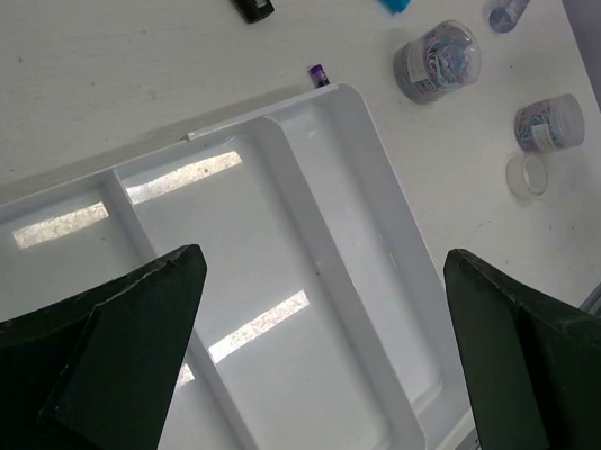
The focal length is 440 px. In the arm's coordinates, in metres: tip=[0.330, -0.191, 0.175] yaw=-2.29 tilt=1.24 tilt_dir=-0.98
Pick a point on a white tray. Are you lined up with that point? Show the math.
White tray: pixel (312, 260)
Going straight down, the gripper lands at: (182, 287)
Error right in the picture ≈ 0.089 m
Error up in the picture ≈ 0.023 m
Picture right, in the arm's axes = (cos(yaw), sin(yaw)) = (cos(-2.29), sin(-2.29)) = (-0.659, -0.752)
Picture up, in the arm's axes = (-sin(yaw), cos(yaw)) = (0.752, -0.659)
Move = error right × picture right + error up × picture up = 0.089 × (-0.659, -0.752) + 0.023 × (0.752, -0.659) = (-0.041, -0.082) m
Goal = tip + move = (0.330, -0.191) + (-0.041, -0.082) = (0.289, -0.273) m
Length of the move = √((-0.041)² + (-0.082)²) = 0.092 m
Lined up (within 0.02 m)? 0.092 ≥ 0.02, so no
